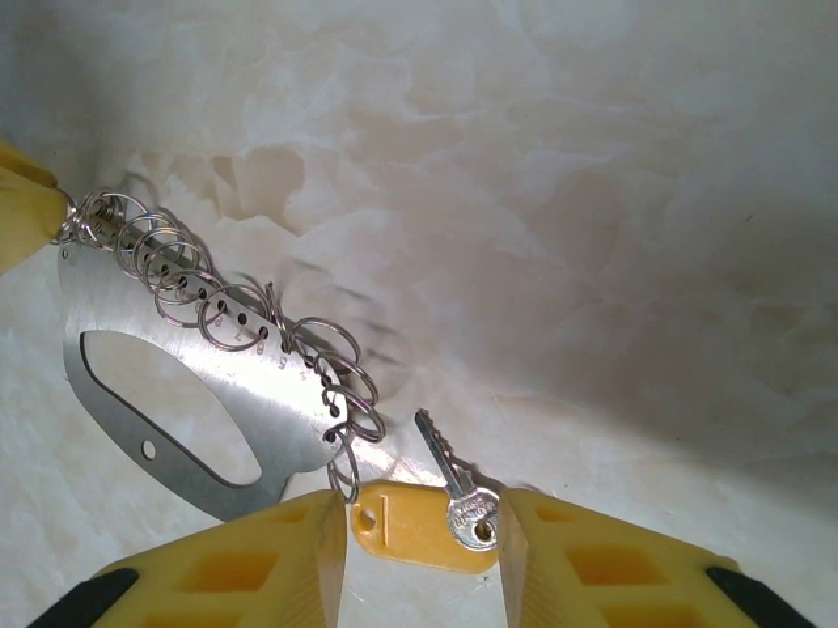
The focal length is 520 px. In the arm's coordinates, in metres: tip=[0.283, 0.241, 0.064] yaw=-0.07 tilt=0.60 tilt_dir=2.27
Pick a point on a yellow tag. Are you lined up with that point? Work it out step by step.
Yellow tag: pixel (400, 523)
Where the gripper would land if lowered straight down: (505, 441)
Error right in the image ≈ -0.032 m
Error up in the image ≈ -0.028 m
Image right, in the arm's axes = (cos(yaw), sin(yaw)) = (cos(-0.07), sin(-0.07)) = (0.998, -0.070)
Image up, in the arm's axes = (-sin(yaw), cos(yaw)) = (0.070, 0.998)
Move = error right * image right + error up * image up = -0.032 * (0.998, -0.070) + (-0.028) * (0.070, 0.998) = (-0.034, -0.026) m
Goal = tip + move = (0.283, 0.241) + (-0.034, -0.026) = (0.249, 0.215) m
Distance to move = sqrt((-0.034)^2 + (-0.026)^2) = 0.043 m
Lined up (within 0.02 m)? 0.043 >= 0.02, so no
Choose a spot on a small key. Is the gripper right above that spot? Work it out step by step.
Small key: pixel (473, 509)
Where the gripper would land if lowered straight down: (505, 441)
Error right in the image ≈ -0.009 m
Error up in the image ≈ -0.020 m
Image right, in the arm's axes = (cos(yaw), sin(yaw)) = (cos(-0.07), sin(-0.07)) = (0.998, -0.070)
Image up, in the arm's axes = (-sin(yaw), cos(yaw)) = (0.070, 0.998)
Move = error right * image right + error up * image up = -0.009 * (0.998, -0.070) + (-0.020) * (0.070, 0.998) = (-0.010, -0.019) m
Goal = tip + move = (0.283, 0.241) + (-0.010, -0.019) = (0.273, 0.222) m
Distance to move = sqrt((-0.010)^2 + (-0.019)^2) = 0.021 m
Lined up (within 0.02 m)? 0.021 >= 0.02, so no
